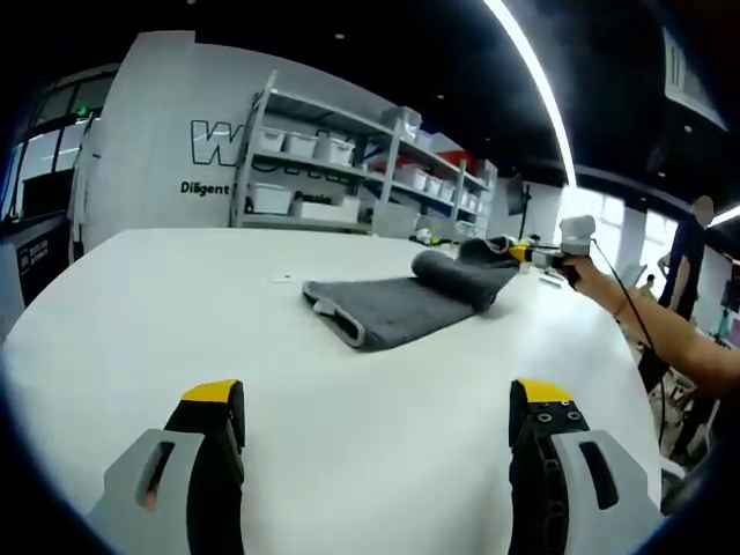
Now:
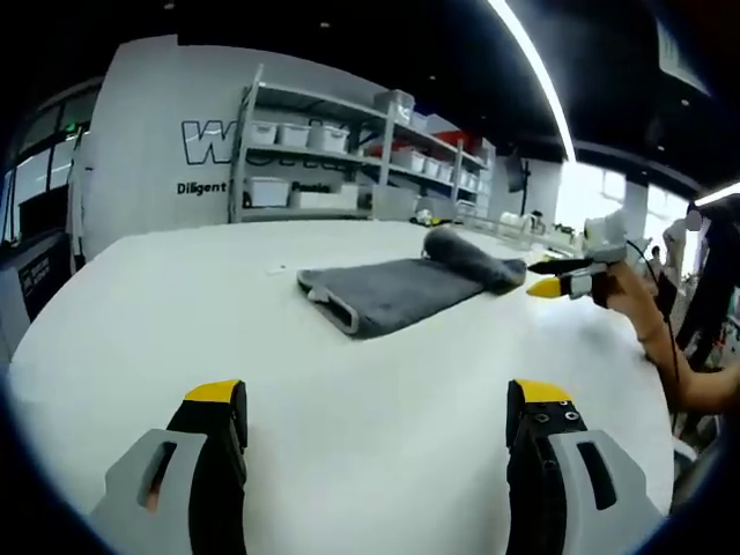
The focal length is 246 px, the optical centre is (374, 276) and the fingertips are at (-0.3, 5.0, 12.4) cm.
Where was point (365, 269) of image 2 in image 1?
[370, 285]
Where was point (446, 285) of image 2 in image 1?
[445, 305]
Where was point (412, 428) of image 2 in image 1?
[413, 437]
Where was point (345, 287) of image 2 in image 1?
[351, 301]
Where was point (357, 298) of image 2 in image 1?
[363, 313]
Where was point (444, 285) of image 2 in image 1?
[443, 305]
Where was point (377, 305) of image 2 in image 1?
[382, 321]
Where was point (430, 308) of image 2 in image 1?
[431, 326]
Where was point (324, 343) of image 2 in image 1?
[327, 354]
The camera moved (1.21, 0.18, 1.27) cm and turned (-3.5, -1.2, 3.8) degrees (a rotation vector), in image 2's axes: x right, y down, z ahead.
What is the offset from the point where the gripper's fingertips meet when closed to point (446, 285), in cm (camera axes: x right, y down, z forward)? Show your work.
Same point in image 1: (445, 305)
Lens distortion: small
Corrected for the turn = (445, 305) rotated by (3.5, 1.2, -3.8) degrees = (452, 285)
Parallax in x = 452 - 446 = 6 px, too small to triangulate
Depth by eye ≈ 36.2 cm
Right of the camera ≈ 10.9 cm
Down from the camera ≈ 1.3 cm
Offset = (right, down, depth) - fingertips = (10.9, 1.3, 36.2) - (-0.3, 5.0, 12.4) = (11.2, -3.7, 23.8) cm
Is that point where the fingertips would close? no
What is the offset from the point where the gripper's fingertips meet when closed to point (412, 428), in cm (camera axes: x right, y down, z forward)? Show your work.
Same point in image 1: (413, 437)
Lens distortion: too large to triangulate
Depth by eye ≈ 13.2 cm
Right of the camera ≈ 2.3 cm
Down from the camera ≈ 9.6 cm
Offset = (right, down, depth) - fingertips = (2.3, 9.6, 13.2) - (-0.3, 5.0, 12.4) = (2.6, 4.6, 0.8) cm
Is that point where the fingertips would close? no
